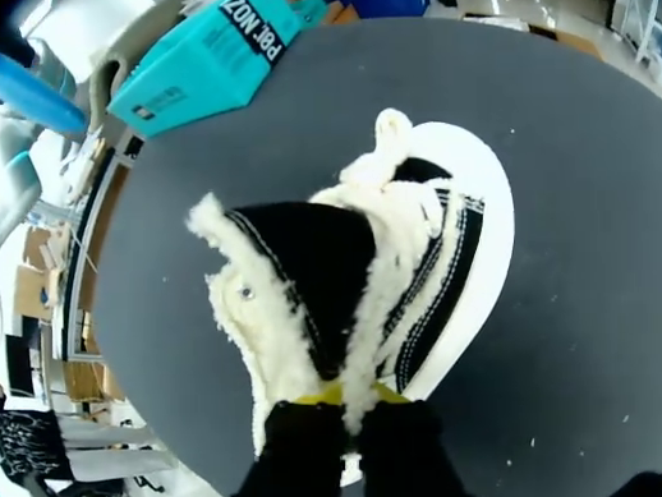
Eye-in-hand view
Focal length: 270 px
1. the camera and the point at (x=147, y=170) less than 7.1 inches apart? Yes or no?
No.
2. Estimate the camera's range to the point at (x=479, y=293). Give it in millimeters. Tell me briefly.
In camera coordinates, the point at (x=479, y=293) has a depth of 162 millimeters.
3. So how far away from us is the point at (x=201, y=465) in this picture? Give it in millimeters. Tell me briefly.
Seen from the camera, the point at (x=201, y=465) lies at a depth of 210 millimeters.
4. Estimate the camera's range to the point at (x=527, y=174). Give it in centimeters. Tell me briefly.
Measured from the camera, the point at (x=527, y=174) is 17.0 centimeters away.
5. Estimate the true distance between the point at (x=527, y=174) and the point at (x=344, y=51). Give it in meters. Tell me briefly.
Going straight from the point at (x=527, y=174) to the point at (x=344, y=51) covers 0.286 meters.
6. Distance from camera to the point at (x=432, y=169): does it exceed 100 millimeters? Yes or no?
Yes.
